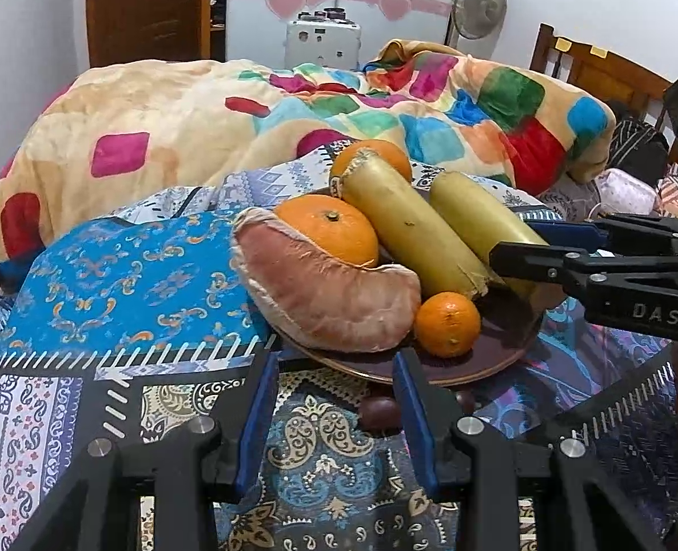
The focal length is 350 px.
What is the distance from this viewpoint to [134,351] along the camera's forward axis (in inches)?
6.83

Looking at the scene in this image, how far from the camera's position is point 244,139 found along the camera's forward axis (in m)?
0.475

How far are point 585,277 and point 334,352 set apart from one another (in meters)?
0.120

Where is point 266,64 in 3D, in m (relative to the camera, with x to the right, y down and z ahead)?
(-0.408, -1.191, 1.699)

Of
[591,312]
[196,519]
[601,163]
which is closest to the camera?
[196,519]

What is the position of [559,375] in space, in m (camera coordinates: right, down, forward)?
(0.135, 0.062, 0.179)

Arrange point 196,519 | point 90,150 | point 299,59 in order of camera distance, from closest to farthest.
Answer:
point 196,519 < point 90,150 < point 299,59

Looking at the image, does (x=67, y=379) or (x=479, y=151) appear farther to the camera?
(x=479, y=151)

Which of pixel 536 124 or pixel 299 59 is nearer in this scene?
pixel 536 124

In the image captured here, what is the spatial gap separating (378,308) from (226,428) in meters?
0.100

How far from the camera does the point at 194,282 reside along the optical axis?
218 millimetres

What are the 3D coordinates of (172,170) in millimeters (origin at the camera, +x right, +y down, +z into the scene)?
(-223, -140, 418)

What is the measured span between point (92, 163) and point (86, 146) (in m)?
0.050

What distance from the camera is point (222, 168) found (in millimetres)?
440

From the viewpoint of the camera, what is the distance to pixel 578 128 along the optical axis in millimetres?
520

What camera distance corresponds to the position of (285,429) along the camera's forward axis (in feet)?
0.500

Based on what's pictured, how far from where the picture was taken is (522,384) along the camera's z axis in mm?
175

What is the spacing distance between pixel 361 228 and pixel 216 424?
0.426 feet

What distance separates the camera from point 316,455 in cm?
14.4

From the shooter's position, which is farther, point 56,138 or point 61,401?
point 56,138

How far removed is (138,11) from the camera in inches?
62.26

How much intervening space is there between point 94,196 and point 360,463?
476 mm

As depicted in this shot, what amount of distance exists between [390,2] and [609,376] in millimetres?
2197
